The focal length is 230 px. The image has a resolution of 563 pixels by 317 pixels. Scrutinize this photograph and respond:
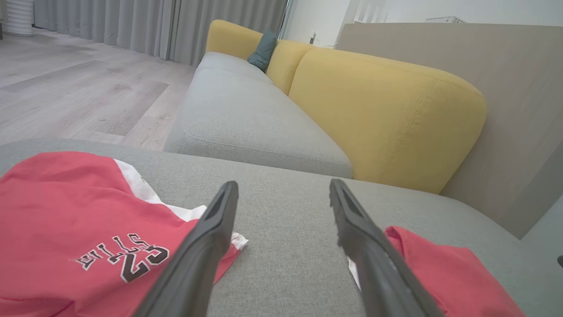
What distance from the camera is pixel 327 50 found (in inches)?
52.40

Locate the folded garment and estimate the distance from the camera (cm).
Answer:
[453, 281], 23.6 cm

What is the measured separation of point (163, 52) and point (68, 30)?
115.1cm

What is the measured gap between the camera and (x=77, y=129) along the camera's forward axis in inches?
41.08

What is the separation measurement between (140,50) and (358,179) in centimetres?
354.9

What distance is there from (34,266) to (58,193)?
9.4 centimetres

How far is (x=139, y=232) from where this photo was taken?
0.692 ft

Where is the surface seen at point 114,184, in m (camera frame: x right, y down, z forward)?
(-0.182, 0.028, 0.249)

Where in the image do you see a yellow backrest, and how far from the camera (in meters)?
[382,114], 0.742 meters

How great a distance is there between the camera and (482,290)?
0.229 m

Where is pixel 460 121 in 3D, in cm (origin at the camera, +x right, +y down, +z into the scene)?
(51.8, -10.9, 66.2)

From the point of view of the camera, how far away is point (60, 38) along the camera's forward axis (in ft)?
8.403

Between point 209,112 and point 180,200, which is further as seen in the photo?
point 209,112

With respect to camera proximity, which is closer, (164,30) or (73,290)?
(73,290)

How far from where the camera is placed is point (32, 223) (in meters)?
0.171

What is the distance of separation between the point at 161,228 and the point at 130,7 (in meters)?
3.786

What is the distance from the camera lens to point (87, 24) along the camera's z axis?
2.875 meters

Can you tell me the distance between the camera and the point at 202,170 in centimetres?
38.3

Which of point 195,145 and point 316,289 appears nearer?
point 316,289
